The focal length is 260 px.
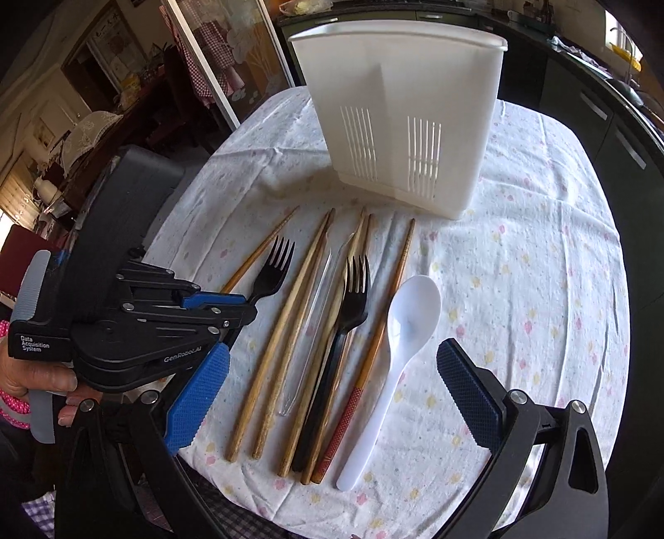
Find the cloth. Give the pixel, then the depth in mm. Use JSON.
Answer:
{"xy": [538, 290], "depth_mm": 159}

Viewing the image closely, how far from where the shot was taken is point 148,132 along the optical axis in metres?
1.635

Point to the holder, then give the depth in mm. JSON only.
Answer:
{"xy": [406, 104], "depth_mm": 131}

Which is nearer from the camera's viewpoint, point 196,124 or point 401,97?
point 401,97

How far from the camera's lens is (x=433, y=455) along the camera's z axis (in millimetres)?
132

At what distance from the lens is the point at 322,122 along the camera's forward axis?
187mm

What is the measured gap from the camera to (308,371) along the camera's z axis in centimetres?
17.8

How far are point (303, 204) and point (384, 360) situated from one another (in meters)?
0.168

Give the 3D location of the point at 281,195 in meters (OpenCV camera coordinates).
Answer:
(-0.052, -0.086, 0.268)

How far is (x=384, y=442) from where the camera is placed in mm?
144

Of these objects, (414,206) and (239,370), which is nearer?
(239,370)

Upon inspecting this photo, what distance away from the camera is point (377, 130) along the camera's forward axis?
16.6 centimetres

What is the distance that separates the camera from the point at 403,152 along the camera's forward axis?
0.172m

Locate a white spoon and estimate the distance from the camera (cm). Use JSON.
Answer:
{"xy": [411, 316], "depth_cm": 17.9}

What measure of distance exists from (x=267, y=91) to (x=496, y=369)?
161.9 centimetres

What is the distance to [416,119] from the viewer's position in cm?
13.8

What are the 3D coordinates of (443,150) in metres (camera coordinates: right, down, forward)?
(0.077, -0.084, 0.148)

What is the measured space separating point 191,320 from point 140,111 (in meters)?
2.039

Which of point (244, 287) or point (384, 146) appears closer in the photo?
point (384, 146)

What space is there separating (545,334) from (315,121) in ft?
1.249
